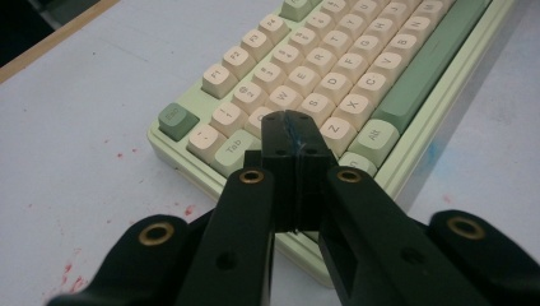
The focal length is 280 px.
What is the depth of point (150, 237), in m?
0.061
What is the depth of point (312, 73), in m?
0.167
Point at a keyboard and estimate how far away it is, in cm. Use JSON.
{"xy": [364, 63], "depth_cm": 16.5}
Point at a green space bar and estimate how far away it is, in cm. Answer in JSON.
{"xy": [397, 107], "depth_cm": 14.3}
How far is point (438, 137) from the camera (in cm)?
15.9
